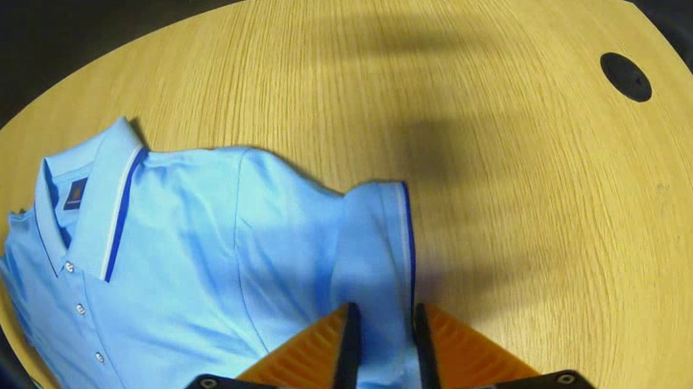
Would you say the spot at (567, 343) or the spot at (599, 133) is farther from the camera?
the spot at (599, 133)
So how far away from us is the light blue polo shirt at (178, 259) in this picture? Don't guess: give "None" if it isn't shown.
That's 155 mm.
Depth reading at the wooden table at (533, 163)? Don't guess: give "None" if it isn't shown.
Somewhere near 144 mm.
